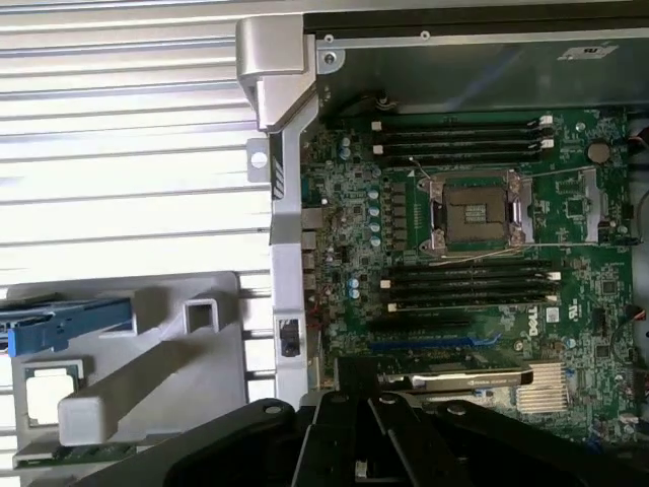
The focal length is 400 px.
Q1. The blue carrier at column 61, row 322 vs the spot at column 266, row 311, which is nearer the lens?
A1. The blue carrier at column 61, row 322

Q2. quick q: the spot at column 327, row 410 under 6 cm from the cam?
A2. No

Q3. What's the as-the-crow-flies distance from the spot at column 173, row 47 to the spot at column 14, row 390?
A3. 35.7 cm

Q4. At what distance from the camera does the spot at column 173, row 47 appear?
A4. 37.2 cm

